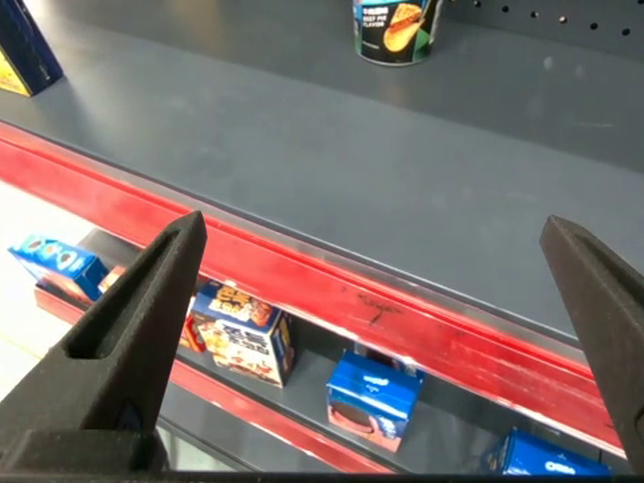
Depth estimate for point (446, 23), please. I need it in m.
The camera is 0.427 meters from point (446, 23).

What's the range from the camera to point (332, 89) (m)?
Its depth is about 0.368 meters.

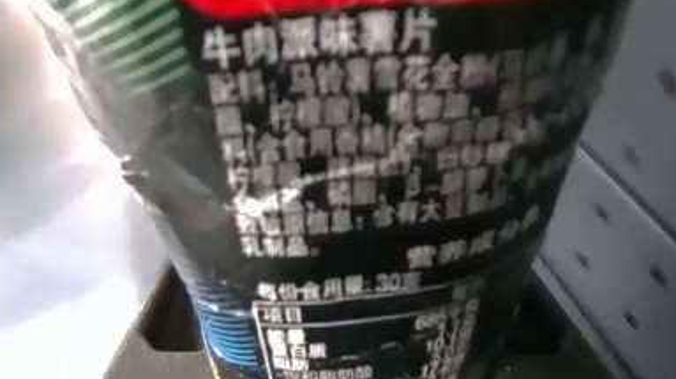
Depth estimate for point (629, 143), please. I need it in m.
The camera is 0.157 meters from point (629, 143).

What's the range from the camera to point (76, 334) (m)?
Its depth is about 0.223 meters.

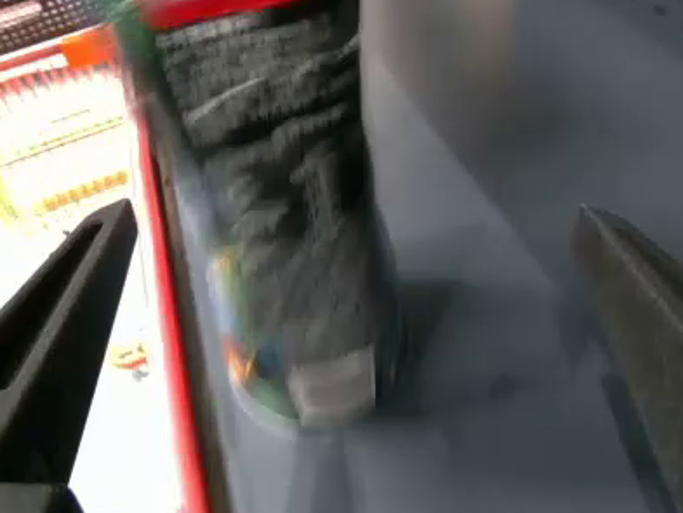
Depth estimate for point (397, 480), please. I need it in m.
The camera is 0.197 meters from point (397, 480).

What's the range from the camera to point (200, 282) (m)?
Its depth is about 0.255 meters.

